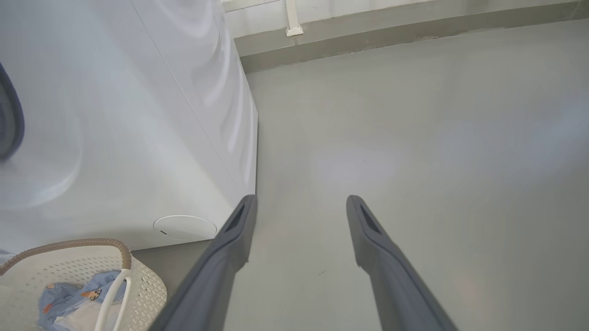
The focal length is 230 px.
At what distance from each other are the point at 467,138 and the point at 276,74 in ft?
2.198

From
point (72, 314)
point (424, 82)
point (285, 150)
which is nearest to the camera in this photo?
point (72, 314)

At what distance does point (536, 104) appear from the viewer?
0.554 m

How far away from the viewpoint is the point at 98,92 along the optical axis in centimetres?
20.2

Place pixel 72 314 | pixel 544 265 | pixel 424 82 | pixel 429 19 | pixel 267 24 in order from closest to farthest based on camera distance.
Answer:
pixel 544 265 < pixel 72 314 < pixel 424 82 < pixel 429 19 < pixel 267 24

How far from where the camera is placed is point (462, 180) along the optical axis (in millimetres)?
458

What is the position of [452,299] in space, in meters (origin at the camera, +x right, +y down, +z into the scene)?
(0.238, 0.204, 0.332)

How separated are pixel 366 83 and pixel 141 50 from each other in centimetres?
68.2

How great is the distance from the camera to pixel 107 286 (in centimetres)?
40.6

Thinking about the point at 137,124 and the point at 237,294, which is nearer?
the point at 137,124

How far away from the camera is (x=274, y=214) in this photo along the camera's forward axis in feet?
1.602

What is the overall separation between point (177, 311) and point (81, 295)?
564mm

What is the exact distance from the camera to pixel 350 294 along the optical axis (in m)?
0.363

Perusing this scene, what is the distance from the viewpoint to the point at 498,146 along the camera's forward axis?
19.41 inches

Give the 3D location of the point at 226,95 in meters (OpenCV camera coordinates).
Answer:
(-0.130, -0.132, 0.430)

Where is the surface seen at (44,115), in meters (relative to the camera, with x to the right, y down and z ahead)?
(-0.271, -0.053, 0.230)

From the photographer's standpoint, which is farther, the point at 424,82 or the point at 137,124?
the point at 424,82

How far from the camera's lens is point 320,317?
35.0cm

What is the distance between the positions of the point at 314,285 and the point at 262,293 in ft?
0.298

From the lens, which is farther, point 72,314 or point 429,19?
point 429,19

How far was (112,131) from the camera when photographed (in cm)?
23.6

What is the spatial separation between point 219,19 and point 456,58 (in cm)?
77.2

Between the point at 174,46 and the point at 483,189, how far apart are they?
0.574 meters
